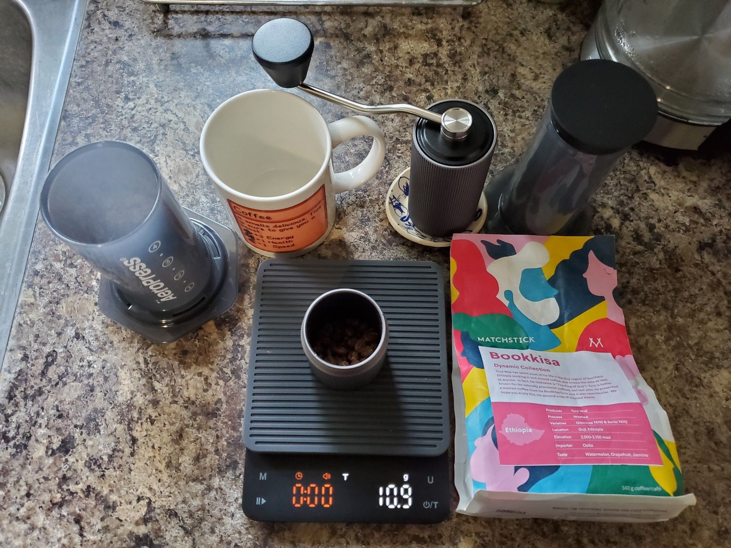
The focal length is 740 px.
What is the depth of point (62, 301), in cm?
52.9
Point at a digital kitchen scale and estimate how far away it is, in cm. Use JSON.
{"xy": [347, 426], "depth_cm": 47.6}
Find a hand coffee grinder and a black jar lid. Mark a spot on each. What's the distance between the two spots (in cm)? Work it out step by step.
Hand coffee grinder: pixel (433, 132), depth ≈ 46.9 cm
Black jar lid: pixel (602, 106), depth ≈ 43.7 cm
Gap across the image ≈ 9.7 cm
Depth gap = 46.9 - 43.7 = 3.2 cm
Total distance = √(gap across the image² + depth gap²) = √(9.7² + 3.2²) = 10.2 cm
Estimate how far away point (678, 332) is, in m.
0.521
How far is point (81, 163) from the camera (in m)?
0.443
